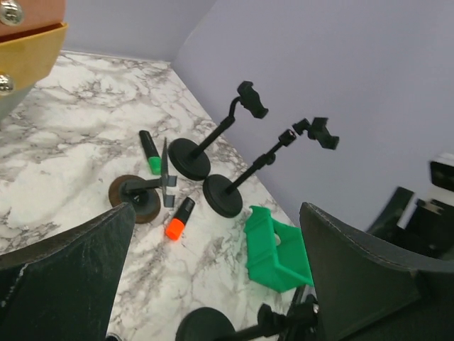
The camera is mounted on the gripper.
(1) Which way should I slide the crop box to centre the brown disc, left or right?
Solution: Left.
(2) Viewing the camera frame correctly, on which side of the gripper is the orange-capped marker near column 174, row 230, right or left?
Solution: Left.
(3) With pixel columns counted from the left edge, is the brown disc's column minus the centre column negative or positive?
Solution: Negative.
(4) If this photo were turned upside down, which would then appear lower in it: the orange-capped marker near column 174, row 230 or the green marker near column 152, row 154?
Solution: The green marker.
